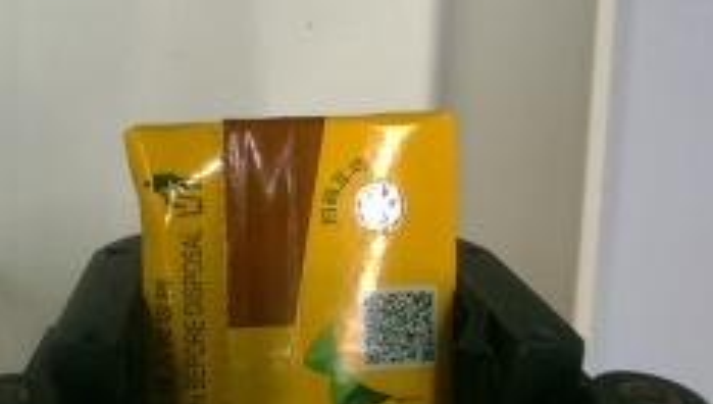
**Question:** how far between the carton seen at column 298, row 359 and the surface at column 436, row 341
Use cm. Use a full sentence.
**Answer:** The Euclidean distance from the carton seen at column 298, row 359 to the surface at column 436, row 341 measures 1.8cm.

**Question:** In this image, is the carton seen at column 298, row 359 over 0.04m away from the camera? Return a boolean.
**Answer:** True

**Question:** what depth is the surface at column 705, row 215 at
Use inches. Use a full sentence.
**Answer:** Relative to the camera, the surface at column 705, row 215 sits at a depth of 10.9in.

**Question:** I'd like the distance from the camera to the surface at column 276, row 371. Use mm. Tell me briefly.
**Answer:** The surface at column 276, row 371 sits 79mm from the camera.

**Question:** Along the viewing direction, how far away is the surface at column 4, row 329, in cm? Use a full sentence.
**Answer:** From where the picture was taken, the surface at column 4, row 329 is about 22.1cm away.

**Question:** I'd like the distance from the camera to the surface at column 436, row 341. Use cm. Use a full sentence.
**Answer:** The camera is separated from the surface at column 436, row 341 by 8.5cm.

